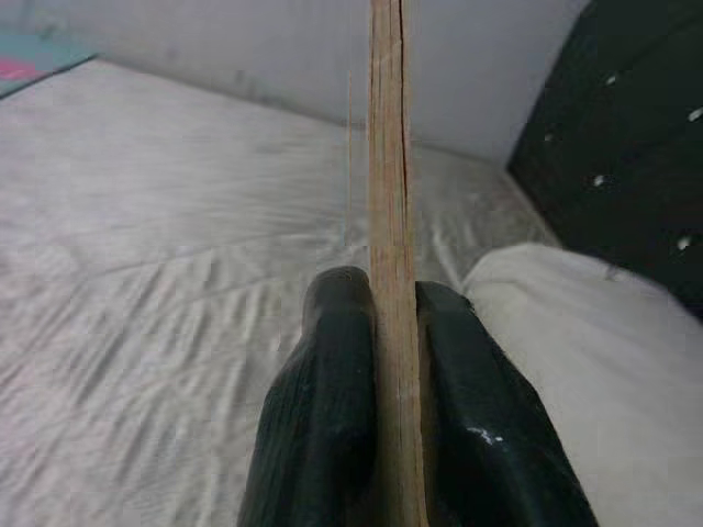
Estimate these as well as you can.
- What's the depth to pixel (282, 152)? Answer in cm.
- 103.5 cm
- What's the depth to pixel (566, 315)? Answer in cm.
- 54.4 cm
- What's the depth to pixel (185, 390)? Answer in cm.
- 47.3 cm
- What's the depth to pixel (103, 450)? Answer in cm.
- 40.1 cm
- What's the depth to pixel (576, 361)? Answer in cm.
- 48.5 cm
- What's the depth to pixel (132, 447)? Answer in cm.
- 41.1 cm
